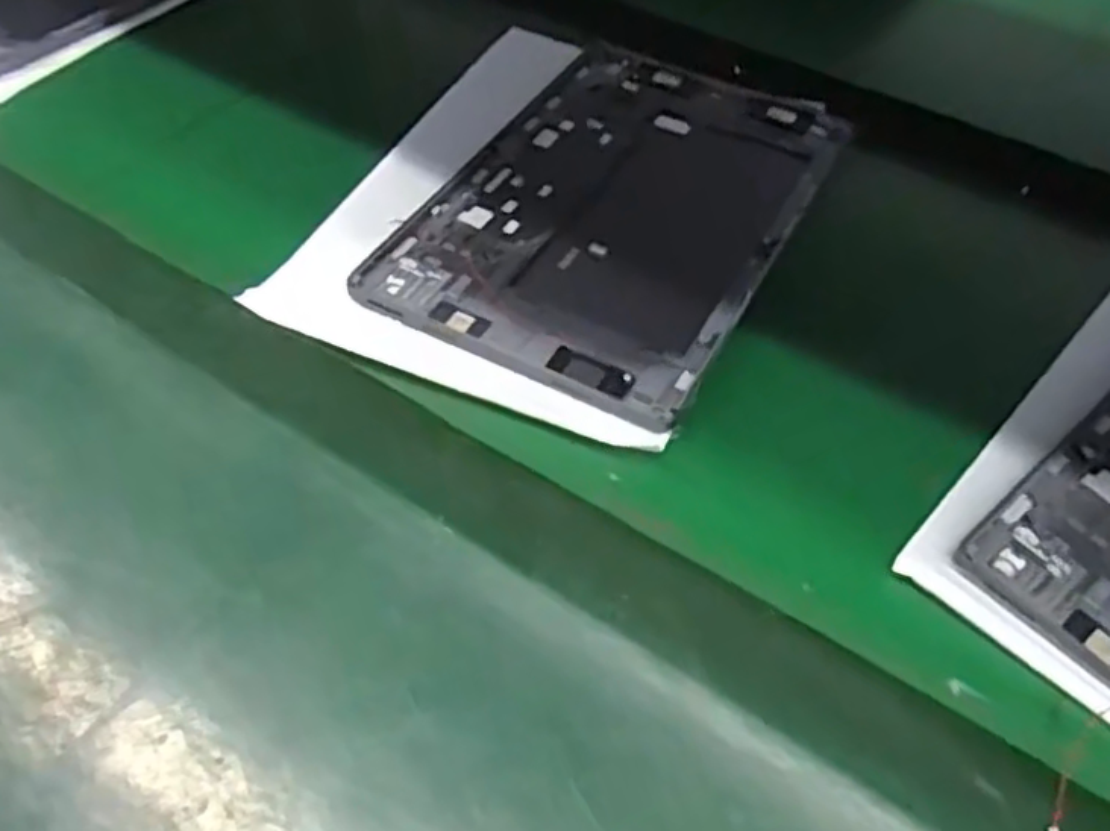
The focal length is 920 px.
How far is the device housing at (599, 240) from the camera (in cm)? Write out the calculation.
Edge pixels: (351, 293), (847, 127)
Actual size ≈ 26.7 cm
Apparent size = √((847 - 351)² + (293 - 127)²) = 523 px
Depth = focal length · actual size / apparent size = 920 · 26.7 / 523 = 47.0 cm
